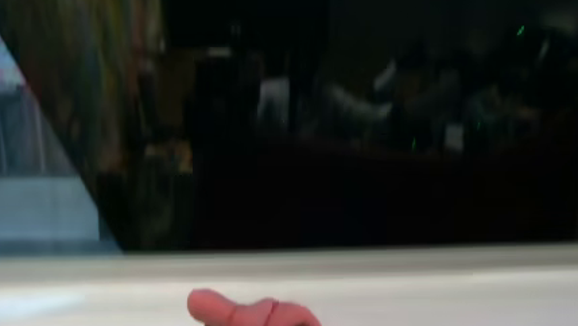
What distance separates the spot at pixel (4, 167) from the camera? Round it. Write numbers in words.
Answer: Thirty-four centimetres
Please determine how far apart the spot at pixel (59, 92) and the spot at pixel (4, 167) are. Round it. Write numbers in words.
Answer: Eight centimetres
What's the depth to the spot at pixel (446, 144)? Round it. Write numbers in words.
Answer: Forty-two centimetres
How far into the scene is the spot at pixel (59, 92), counting from the camera? Round it. Write numbers in words.
Answer: Thirty-four centimetres
is the spot at pixel (131, 267) further away than 20 centimetres from cam
Write 1 for yes and 0 for no.
Answer: 1
Estimate the camera's range to the spot at pixel (205, 209). Round it. Write numbers in words.
Answer: Thirty-eight centimetres
Is the separation between the spot at pixel (228, 123) and the camera under 16 centimetres? Write 1 for yes and 0 for no.
Answer: 0
